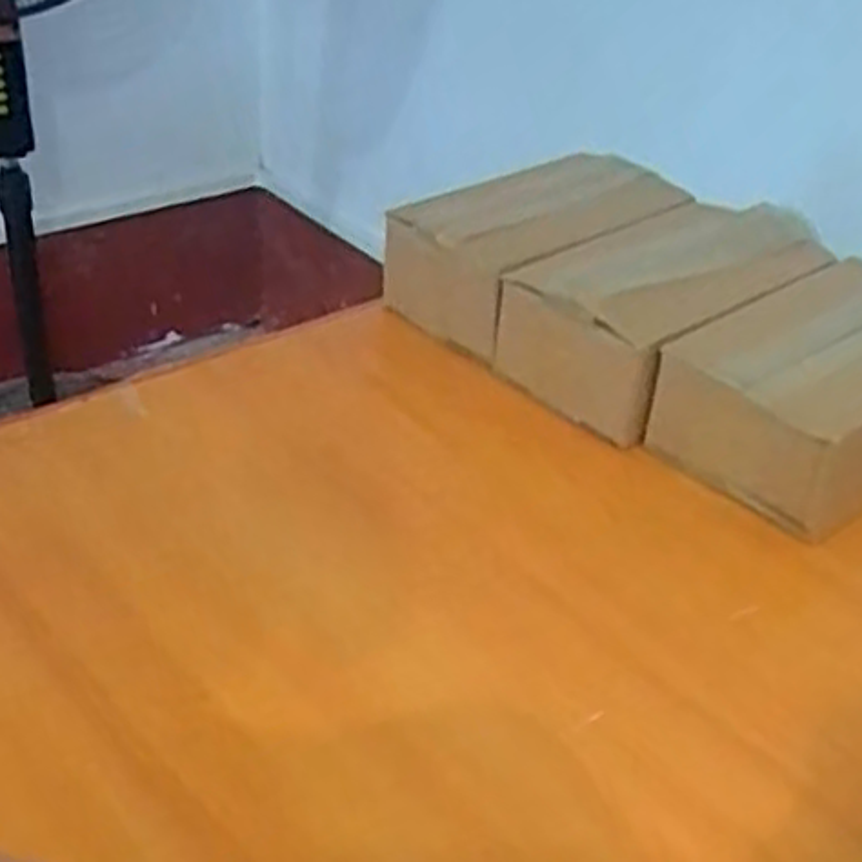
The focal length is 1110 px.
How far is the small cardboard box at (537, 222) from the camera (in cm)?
79.7
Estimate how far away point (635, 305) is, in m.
0.703
